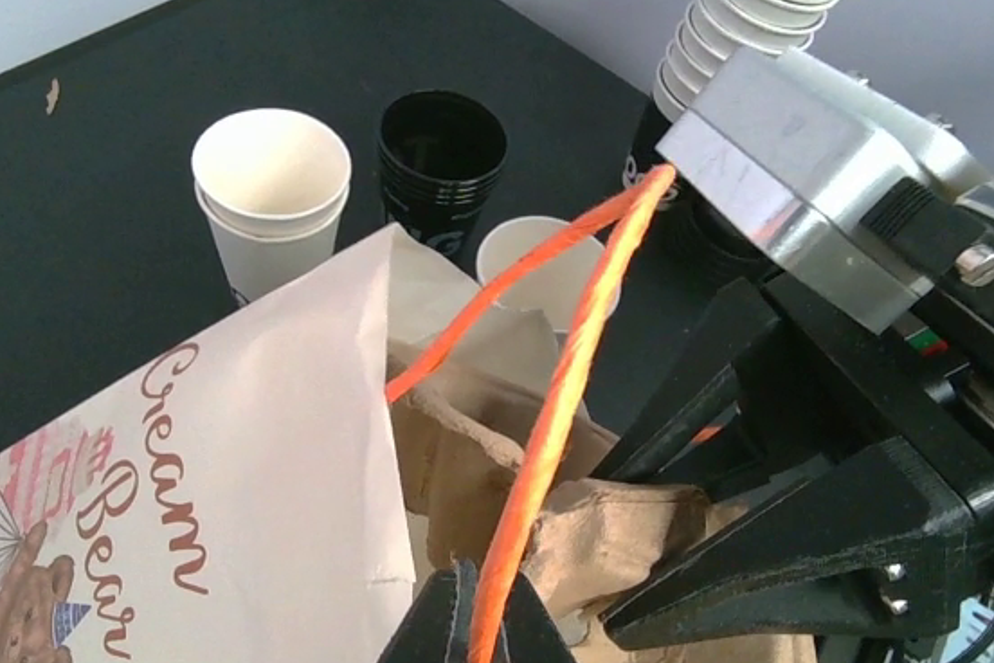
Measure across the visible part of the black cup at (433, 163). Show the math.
Physical span ≈ 8.4 cm
Edge pixels: (381, 135), (488, 193)
Span in pixels = √((488 - 381)² + (193 - 135)²) = 122 px
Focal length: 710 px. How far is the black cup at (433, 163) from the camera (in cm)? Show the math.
Depth = focal length · physical span / span in pixels = 710 · 8.4 / 122 = 48.9 cm
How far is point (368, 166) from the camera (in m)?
0.585
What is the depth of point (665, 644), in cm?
16.7
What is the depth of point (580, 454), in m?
0.208
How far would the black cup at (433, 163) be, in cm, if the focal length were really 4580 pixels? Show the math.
Depth = focal length · physical span / span in pixels = 4580 · 8.4 / 122 = 315.3 cm
